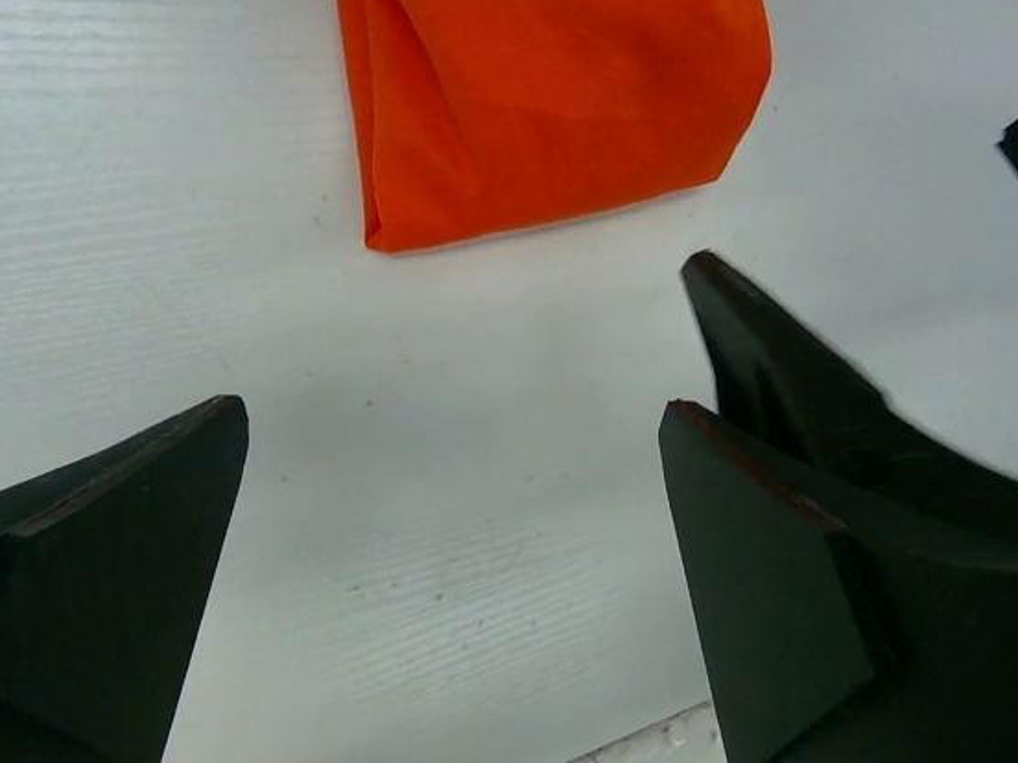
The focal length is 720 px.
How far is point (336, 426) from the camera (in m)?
0.26
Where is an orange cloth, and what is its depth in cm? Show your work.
Position in the image: (556, 35)
Endpoints: (347, 66), (764, 17)
Apparent span = √((764 - 347)² + (66 - 17)²) = 420 px
Actual span ≈ 13.7 cm
Depth = focal length · actual span / apparent span = 720 · 13.7 / 420 = 23.5 cm
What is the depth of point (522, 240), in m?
0.28
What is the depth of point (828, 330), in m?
0.35
